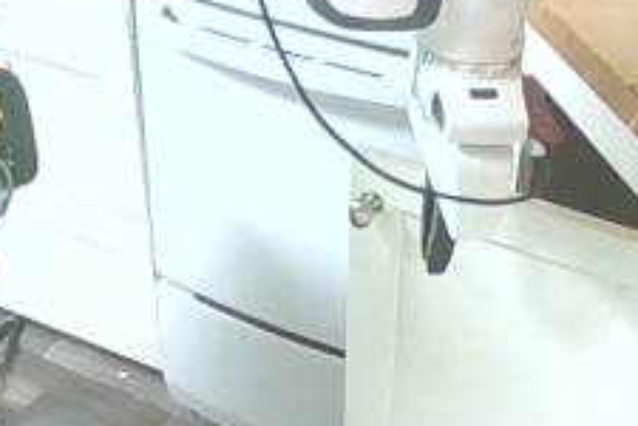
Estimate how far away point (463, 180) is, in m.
0.822
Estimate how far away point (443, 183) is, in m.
0.876
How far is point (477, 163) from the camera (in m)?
0.820
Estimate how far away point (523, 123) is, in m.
0.813
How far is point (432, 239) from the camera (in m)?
0.953
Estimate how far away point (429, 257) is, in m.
0.969
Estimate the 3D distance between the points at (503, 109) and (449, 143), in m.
0.047
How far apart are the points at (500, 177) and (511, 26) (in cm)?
11.0
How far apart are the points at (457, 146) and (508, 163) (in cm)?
4.0
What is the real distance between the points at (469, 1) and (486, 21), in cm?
2.1
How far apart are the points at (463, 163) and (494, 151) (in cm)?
2.6
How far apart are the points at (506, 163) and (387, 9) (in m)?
0.142
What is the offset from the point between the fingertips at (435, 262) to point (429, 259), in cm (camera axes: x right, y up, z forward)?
-0.6, 0.2, -1.8
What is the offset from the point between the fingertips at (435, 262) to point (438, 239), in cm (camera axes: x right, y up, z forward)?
0.0, 1.9, -3.6
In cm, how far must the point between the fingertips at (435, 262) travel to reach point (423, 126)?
12.6
